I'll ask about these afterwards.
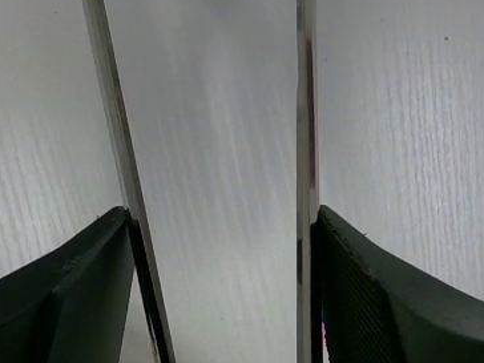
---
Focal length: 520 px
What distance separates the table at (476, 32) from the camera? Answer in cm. 20.9
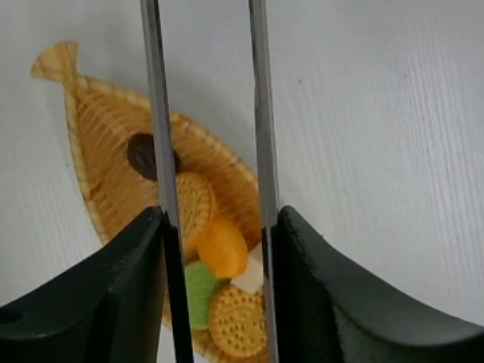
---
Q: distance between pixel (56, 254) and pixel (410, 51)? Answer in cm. 27.6
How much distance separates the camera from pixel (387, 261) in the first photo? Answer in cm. 10.4
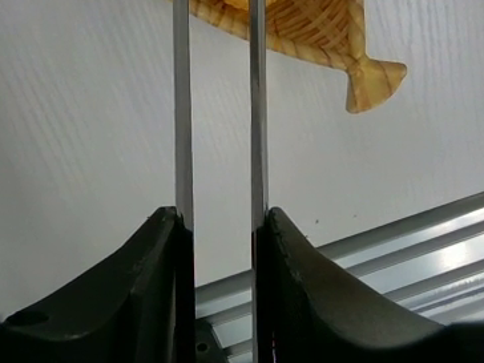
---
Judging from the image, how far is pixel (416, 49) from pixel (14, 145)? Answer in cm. 22.9
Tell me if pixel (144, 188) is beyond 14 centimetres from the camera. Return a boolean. true
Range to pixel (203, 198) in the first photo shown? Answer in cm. 22.6
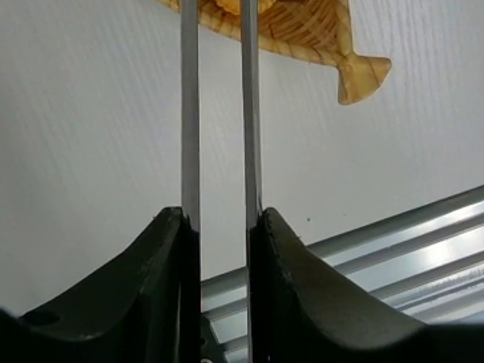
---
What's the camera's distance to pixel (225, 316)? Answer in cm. 36.5
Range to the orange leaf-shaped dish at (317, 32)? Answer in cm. 26.3
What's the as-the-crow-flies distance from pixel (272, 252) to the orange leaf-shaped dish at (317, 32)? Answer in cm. 18.2
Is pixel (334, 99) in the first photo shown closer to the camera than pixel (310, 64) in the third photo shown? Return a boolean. true
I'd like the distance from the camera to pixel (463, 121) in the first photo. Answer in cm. 21.8
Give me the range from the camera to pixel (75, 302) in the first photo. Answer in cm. 9.3
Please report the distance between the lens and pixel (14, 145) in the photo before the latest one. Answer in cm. 28.2
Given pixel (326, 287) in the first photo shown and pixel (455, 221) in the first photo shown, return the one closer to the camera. pixel (326, 287) in the first photo shown
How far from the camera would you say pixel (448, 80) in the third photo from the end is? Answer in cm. 34.4
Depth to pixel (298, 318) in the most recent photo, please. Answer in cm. 7.5
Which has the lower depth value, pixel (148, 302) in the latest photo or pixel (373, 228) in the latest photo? pixel (148, 302) in the latest photo
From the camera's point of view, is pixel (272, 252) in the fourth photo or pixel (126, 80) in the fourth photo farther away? pixel (126, 80) in the fourth photo
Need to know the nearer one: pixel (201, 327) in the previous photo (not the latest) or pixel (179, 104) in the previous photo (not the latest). pixel (179, 104) in the previous photo (not the latest)
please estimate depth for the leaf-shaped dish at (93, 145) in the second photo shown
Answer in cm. 31.1
